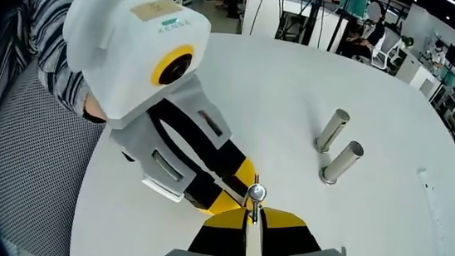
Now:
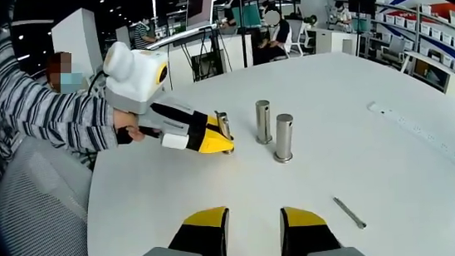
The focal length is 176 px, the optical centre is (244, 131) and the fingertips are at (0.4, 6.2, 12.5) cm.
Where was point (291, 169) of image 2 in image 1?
[328, 194]
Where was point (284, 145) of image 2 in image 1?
[338, 170]
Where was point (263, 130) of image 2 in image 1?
[327, 138]
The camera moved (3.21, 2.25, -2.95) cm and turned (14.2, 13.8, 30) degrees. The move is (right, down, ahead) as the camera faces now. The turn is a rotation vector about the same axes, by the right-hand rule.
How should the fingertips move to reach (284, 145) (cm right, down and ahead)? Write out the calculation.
Match in image 1: (338, 170)
Lens distortion: too large to triangulate
Depth ≈ 21.6 cm
Right of the camera = (x - centre x) · depth / focal length = (284 - 244) · 21.6 / 176 = 4.9 cm
Down from the camera = (y - centre y) · depth / focal length = (145 - 131) · 21.6 / 176 = 1.7 cm
From the fingertips = (right, down, depth) - fingertips = (4.9, 1.7, 21.6) - (0.4, 6.2, 12.5) = (4.5, -4.5, 9.1) cm
If I closed now, would that point be between the fingertips? no
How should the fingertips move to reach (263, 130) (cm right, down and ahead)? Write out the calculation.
Match in image 1: (327, 138)
Lens distortion: too large to triangulate
Depth ≈ 25.5 cm
Right of the camera = (x - centre x) · depth / focal length = (263 - 244) · 25.5 / 176 = 2.8 cm
Down from the camera = (y - centre y) · depth / focal length = (130 - 131) · 25.5 / 176 = -0.1 cm
From the fingertips = (right, down, depth) - fingertips = (2.8, -0.1, 25.5) - (0.4, 6.2, 12.5) = (2.4, -6.3, 13.0) cm
If I closed now, would that point be between the fingertips? no
